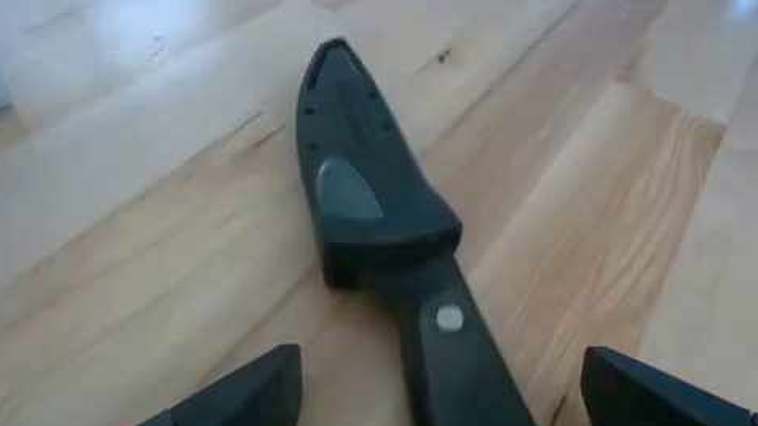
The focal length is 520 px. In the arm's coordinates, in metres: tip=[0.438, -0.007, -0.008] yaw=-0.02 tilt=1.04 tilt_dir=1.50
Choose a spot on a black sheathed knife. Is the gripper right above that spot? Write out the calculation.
Black sheathed knife: pixel (388, 225)
Where the gripper would land: (451, 369)
Offset right in the picture ≈ -0.015 m
Offset up in the picture ≈ 0.029 m
Picture right, in the arm's axes = (cos(yaw), sin(yaw)) = (cos(-0.02), sin(-0.02)) = (1.000, -0.020)
Picture up, in the arm's axes = (-sin(yaw), cos(yaw)) = (0.020, 1.000)
Move = offset right × picture right + offset up × picture up = -0.015 × (1.000, -0.020) + 0.029 × (0.020, 1.000) = (-0.014, 0.029) m
Target = tip + move = (0.438, -0.007) + (-0.014, 0.029) = (0.424, 0.022) m
Length of the move = √((-0.014)² + 0.029²) = 0.032 m
Lined up (within 0.02 m)? 0.032 ≥ 0.02, so no
